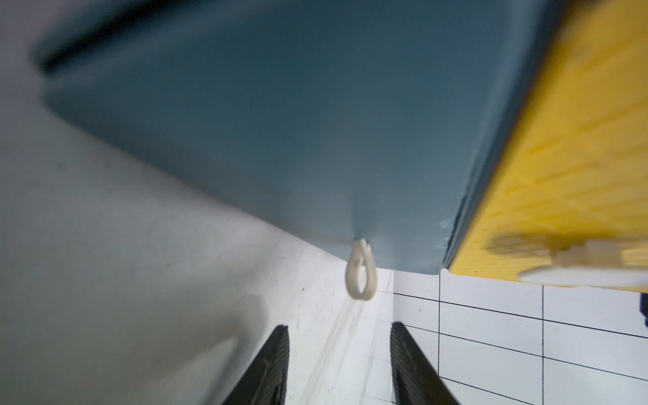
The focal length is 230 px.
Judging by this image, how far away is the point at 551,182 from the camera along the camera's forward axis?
1.95 inches

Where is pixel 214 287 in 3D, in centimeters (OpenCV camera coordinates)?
(-3.9, 2.6, 7.4)

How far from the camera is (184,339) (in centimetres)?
6.5

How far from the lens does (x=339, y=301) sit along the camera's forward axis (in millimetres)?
182

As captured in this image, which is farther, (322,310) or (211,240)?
(322,310)

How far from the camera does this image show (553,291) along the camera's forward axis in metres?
0.393

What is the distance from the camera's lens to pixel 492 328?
42.4 centimetres

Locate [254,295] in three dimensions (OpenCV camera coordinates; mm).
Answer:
(-32, 35, 92)

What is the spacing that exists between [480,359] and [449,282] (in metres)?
0.138

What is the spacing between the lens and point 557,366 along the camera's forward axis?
385mm

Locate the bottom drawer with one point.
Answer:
[280,122]

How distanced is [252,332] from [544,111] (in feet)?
0.349

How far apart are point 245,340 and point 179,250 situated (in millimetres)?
45

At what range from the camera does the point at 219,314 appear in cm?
7.6

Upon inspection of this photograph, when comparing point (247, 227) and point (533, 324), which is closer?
point (247, 227)

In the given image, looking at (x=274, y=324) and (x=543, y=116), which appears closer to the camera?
(x=543, y=116)

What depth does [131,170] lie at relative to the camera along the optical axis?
5.3 centimetres

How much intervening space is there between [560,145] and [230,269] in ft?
0.303
